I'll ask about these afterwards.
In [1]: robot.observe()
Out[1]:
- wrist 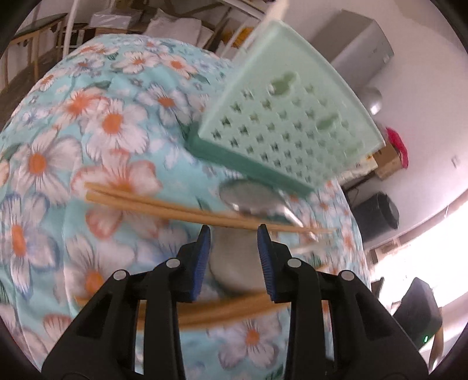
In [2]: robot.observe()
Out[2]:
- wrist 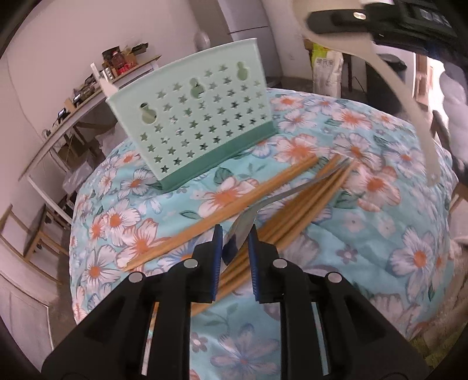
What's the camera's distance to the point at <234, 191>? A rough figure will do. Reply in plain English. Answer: 184 millimetres or so.
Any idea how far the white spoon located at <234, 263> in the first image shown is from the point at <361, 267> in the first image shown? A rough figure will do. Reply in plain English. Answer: That's roughly 283 millimetres.
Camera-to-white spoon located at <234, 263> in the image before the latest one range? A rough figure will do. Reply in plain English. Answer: Close to 124 millimetres.
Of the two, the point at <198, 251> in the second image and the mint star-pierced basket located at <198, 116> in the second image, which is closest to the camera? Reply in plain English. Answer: The point at <198, 251> in the second image is in front.
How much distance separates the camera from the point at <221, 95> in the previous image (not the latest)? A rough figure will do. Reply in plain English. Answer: 128 millimetres from the camera.
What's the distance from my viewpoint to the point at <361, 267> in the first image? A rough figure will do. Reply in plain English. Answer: I'd estimate 247 millimetres.
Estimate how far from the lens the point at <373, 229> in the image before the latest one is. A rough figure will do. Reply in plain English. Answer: Roughly 1106 millimetres.
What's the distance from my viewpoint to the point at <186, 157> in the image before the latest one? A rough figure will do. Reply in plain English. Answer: Roughly 152 millimetres.
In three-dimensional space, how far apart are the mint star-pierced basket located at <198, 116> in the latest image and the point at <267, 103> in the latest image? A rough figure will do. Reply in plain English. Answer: Around 96 millimetres.
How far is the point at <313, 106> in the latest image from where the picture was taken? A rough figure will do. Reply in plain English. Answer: Roughly 263 millimetres from the viewpoint.
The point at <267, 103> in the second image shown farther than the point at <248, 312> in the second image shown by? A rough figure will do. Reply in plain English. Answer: Something like 122 millimetres.
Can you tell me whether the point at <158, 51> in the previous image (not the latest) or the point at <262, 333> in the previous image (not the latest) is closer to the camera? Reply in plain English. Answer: It looks like the point at <262, 333> in the previous image (not the latest) is nearer.
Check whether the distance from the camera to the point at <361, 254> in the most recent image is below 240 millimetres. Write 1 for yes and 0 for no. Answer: 1
